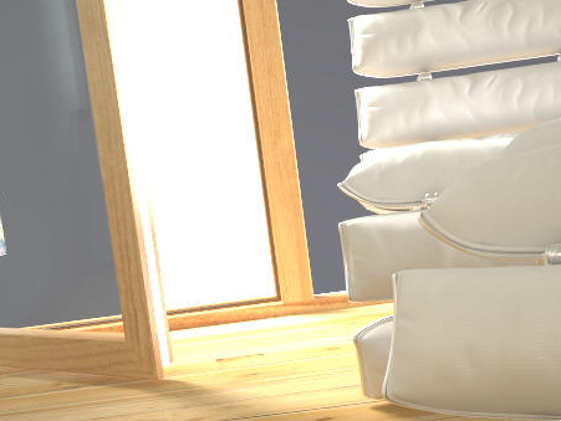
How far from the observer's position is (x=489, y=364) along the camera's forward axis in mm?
899

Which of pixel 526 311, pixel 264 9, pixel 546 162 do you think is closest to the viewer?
pixel 526 311

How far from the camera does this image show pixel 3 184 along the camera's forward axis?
2.37 m

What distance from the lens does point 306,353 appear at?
2.23 m

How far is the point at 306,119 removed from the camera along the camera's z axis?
108 inches

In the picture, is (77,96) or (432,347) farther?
(77,96)

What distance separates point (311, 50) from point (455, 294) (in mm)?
1863

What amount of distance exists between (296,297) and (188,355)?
46 cm

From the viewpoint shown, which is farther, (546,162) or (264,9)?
(264,9)

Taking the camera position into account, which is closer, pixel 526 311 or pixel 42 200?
pixel 526 311

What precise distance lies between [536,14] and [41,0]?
98cm

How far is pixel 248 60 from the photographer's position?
109 inches

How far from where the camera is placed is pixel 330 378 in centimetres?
197

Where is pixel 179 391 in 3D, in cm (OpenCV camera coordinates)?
(-19, 34, 202)

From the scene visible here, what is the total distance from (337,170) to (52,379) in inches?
35.3

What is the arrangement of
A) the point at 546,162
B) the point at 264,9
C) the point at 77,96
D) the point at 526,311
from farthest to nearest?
1. the point at 264,9
2. the point at 77,96
3. the point at 546,162
4. the point at 526,311

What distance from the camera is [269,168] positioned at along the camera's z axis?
8.96 ft

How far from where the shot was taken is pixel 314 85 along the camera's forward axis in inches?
108

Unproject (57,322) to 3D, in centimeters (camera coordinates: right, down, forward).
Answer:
(-47, 24, 230)

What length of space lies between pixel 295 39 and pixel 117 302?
91 cm

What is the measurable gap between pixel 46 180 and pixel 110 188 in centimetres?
23

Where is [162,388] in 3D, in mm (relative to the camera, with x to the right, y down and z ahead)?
(-224, 337, 2070)

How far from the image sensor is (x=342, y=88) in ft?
9.01
